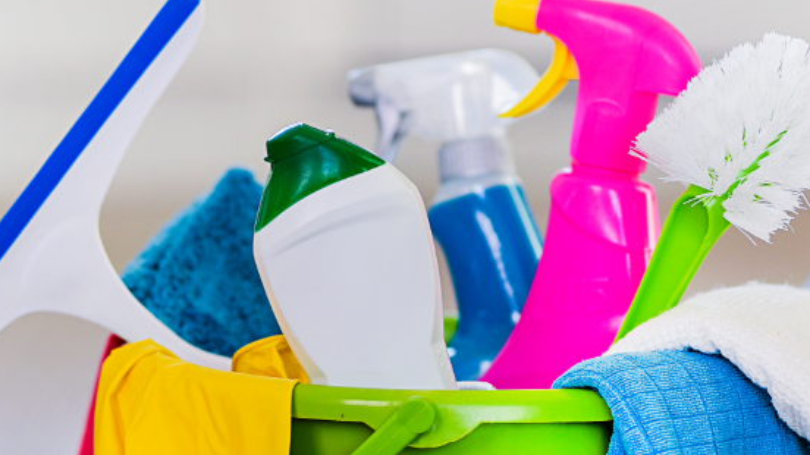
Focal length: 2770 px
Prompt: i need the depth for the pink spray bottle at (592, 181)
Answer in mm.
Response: 1331 mm

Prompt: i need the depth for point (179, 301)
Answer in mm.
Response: 1391 mm

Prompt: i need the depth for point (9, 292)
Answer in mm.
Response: 1291 mm

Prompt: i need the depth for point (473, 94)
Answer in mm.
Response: 1422 mm

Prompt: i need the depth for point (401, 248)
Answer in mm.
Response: 1281 mm

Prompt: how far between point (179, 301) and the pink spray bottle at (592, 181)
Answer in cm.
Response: 21.3 cm

